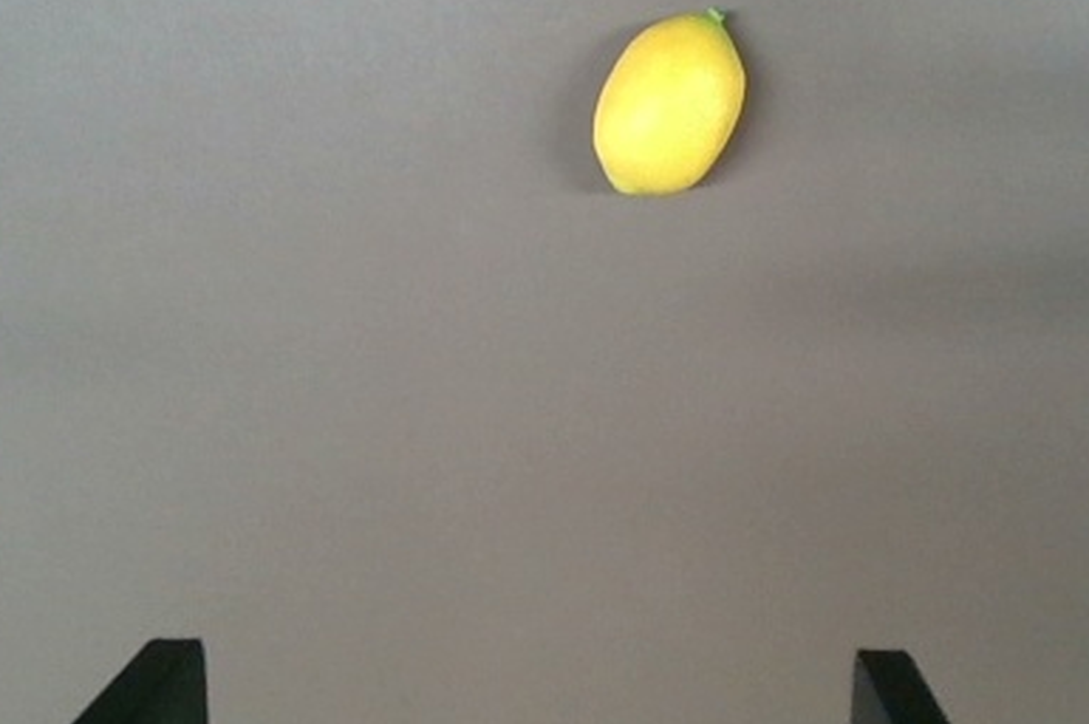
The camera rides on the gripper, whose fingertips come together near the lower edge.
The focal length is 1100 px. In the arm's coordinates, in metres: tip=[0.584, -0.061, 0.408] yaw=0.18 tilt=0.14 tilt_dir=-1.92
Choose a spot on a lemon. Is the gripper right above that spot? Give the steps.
Lemon: pixel (668, 106)
Going straight down, the gripper lands at: (636, 245)
Gap right in the image ≈ 0.018 m
Gap up in the image ≈ 0.072 m
Image right, in the arm's axes = (cos(yaw), sin(yaw)) = (cos(0.18), sin(0.18)) = (0.984, 0.179)
Image up, in the arm's axes = (-sin(yaw), cos(yaw)) = (-0.179, 0.984)
Move = gap right × image right + gap up × image up = 0.018 × (0.984, 0.179) + 0.072 × (-0.179, 0.984) = (0.005, 0.074) m
Target = tip + move = (0.584, -0.061) + (0.005, 0.074) = (0.589, 0.013) m
Length of the move = √(0.005² + 0.074²) = 0.074 m
Lined up (within 0.02 m)? 0.074 ≥ 0.02, so no
